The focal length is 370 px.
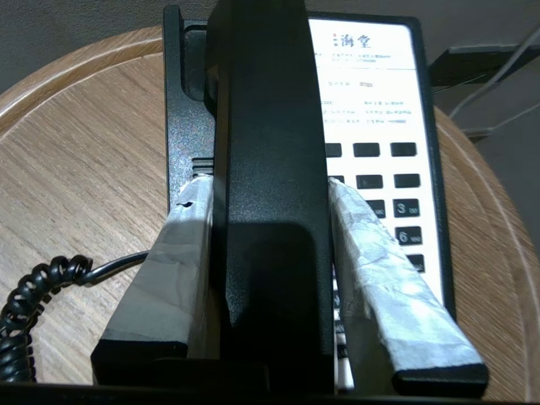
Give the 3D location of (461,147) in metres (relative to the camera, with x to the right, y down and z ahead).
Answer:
(0.132, -0.038, 0.266)

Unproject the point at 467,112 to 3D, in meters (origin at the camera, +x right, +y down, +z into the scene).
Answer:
(0.409, -0.188, 0.802)

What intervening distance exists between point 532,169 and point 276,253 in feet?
3.310

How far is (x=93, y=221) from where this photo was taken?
0.699ft

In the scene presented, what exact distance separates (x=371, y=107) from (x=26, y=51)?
33.8 centimetres

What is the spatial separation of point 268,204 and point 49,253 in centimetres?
16.9

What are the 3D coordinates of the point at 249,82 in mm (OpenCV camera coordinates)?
(-6, -36, 111)

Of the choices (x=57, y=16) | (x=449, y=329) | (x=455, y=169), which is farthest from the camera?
(x=57, y=16)

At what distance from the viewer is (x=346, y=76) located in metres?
0.202

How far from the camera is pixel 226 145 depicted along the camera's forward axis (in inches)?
4.03

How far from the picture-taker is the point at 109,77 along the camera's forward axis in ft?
0.765

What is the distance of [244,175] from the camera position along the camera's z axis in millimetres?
99

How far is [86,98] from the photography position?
228mm

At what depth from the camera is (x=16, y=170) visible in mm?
209

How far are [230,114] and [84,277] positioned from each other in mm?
152

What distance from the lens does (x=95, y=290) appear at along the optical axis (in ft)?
0.680

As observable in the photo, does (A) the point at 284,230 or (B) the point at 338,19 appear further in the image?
(B) the point at 338,19

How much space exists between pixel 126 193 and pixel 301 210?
0.514 ft

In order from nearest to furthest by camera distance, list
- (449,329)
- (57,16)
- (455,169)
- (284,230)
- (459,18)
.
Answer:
(449,329) → (284,230) → (455,169) → (57,16) → (459,18)

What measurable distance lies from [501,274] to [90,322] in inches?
10.70

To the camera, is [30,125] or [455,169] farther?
[455,169]

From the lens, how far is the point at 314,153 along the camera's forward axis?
105mm
